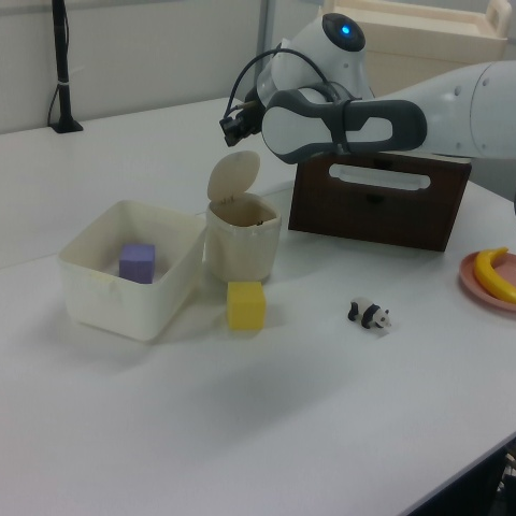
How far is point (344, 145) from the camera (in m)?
0.829
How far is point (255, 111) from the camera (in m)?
1.060
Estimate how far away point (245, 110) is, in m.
1.078
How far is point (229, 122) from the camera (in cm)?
109.9
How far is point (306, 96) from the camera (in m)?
0.884
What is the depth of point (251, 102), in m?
1.062
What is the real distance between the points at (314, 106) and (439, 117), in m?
0.170
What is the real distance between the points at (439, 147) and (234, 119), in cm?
42.2
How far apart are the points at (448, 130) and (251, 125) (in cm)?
43.1
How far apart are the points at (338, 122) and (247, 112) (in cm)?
28.5
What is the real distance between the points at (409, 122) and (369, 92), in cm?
19.1
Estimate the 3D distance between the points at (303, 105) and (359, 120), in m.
0.092
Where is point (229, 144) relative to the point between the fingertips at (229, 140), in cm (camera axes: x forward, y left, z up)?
-0.8, 0.0, -0.9
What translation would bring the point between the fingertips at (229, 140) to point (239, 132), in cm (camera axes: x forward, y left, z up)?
-5.9, -1.8, 0.3
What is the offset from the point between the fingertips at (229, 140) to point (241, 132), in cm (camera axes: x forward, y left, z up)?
-6.5, -2.2, 0.1
